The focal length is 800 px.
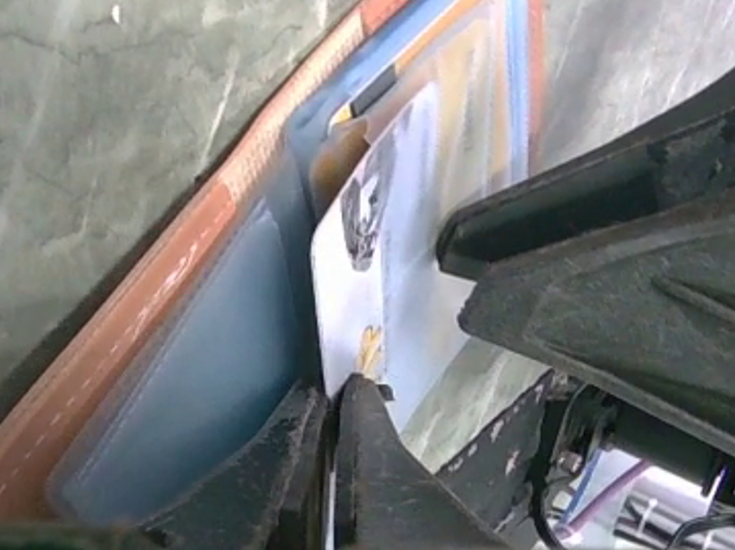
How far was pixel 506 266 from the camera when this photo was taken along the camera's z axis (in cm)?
14.9

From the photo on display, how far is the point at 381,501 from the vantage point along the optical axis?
0.283 feet

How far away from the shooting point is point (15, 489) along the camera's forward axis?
103mm

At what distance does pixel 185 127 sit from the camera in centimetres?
11.5

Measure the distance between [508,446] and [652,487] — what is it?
0.471m

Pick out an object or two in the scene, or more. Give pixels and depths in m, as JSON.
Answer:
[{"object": "silver-white credit card", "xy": [402, 234], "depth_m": 0.161}]

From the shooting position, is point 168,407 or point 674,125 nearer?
point 168,407

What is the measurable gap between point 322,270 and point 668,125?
0.091m

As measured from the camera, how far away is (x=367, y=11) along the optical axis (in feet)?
0.464

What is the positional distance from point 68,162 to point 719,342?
0.123 metres

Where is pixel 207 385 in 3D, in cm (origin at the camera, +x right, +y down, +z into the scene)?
(-2.6, 1.8, 12.8)

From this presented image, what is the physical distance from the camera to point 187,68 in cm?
11.2

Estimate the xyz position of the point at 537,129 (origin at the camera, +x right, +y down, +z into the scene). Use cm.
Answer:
(4.8, -4.1, 22.8)

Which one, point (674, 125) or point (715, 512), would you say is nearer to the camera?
point (674, 125)

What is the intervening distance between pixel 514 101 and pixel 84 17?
0.115m

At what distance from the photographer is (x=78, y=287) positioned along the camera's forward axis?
10.8cm

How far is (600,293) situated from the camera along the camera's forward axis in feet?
0.492

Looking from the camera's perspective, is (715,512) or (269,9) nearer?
(269,9)
